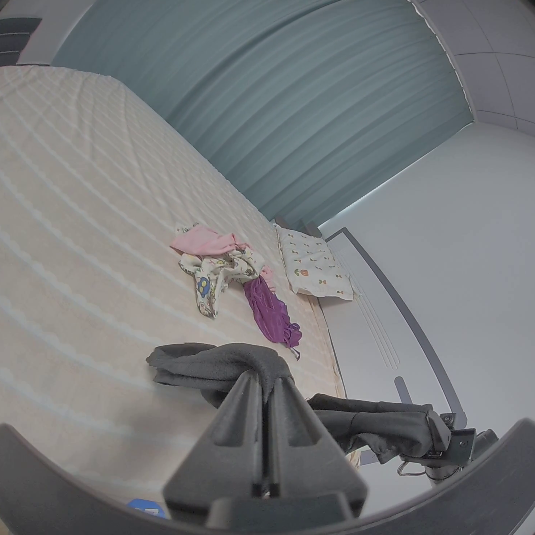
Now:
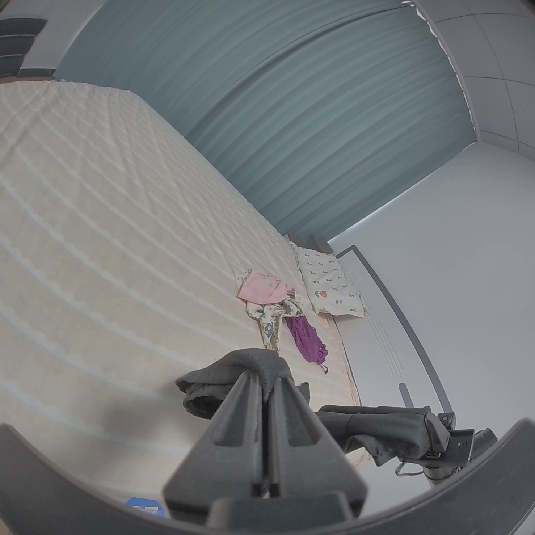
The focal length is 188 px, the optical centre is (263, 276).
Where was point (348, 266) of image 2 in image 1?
[338, 249]
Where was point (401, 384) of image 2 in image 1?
[398, 378]
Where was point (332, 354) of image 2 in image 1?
[313, 341]
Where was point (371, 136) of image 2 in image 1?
[359, 113]
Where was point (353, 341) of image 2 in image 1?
[341, 328]
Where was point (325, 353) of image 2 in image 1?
[298, 334]
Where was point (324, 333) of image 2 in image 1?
[303, 316]
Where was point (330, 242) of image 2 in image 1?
[320, 227]
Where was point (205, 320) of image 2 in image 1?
[110, 256]
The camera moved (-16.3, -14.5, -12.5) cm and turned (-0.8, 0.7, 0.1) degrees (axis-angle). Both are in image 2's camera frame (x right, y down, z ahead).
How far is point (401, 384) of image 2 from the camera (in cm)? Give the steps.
Match in image 1: (398, 378)
Lens distortion: too large to triangulate
Estimated depth ≈ 75.3 cm
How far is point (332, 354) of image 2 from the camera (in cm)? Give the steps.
Match in image 1: (313, 341)
Lens distortion: too large to triangulate
Estimated depth ≈ 97.5 cm
